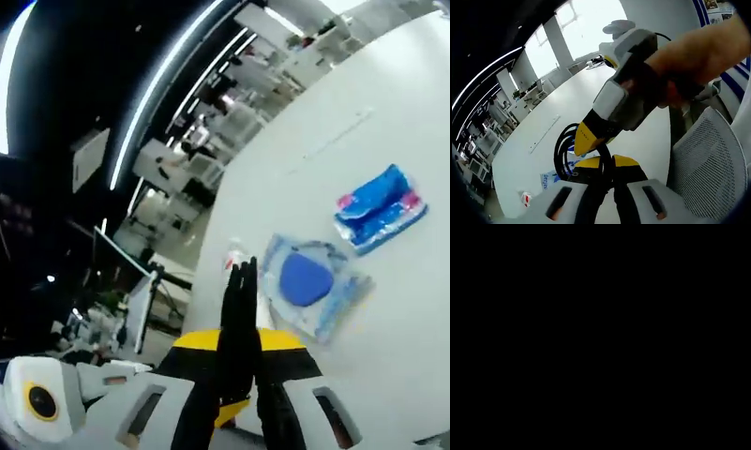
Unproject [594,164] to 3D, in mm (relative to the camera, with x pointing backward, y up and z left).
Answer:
(-91, -50, 8)

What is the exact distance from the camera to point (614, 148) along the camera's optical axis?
306mm

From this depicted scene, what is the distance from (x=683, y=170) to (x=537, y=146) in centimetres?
57.9

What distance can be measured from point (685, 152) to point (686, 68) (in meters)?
0.20

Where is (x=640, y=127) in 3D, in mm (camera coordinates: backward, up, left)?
(-328, -54, -130)

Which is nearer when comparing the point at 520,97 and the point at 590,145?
the point at 590,145

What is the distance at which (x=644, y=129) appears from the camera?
0.32m

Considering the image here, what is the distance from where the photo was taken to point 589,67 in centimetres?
153.8

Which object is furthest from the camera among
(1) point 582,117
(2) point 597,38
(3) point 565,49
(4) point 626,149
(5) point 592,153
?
(3) point 565,49

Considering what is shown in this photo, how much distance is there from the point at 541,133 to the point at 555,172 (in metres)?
0.31

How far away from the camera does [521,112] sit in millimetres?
2455

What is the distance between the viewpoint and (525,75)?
414.1 cm

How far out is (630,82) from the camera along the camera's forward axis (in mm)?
86

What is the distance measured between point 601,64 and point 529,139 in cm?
130.1

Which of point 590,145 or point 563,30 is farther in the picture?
point 563,30

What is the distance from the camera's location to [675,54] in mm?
62

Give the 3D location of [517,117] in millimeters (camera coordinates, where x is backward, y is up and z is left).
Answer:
(-2313, -195, 2449)

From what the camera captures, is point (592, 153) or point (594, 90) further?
point (594, 90)

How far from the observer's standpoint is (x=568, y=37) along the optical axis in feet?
7.41

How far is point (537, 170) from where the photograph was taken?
12.59 inches

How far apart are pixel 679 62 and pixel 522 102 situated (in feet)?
11.55

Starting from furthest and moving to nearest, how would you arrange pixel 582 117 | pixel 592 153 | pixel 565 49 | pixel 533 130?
pixel 565 49, pixel 533 130, pixel 582 117, pixel 592 153

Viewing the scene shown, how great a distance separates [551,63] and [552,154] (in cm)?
376.9
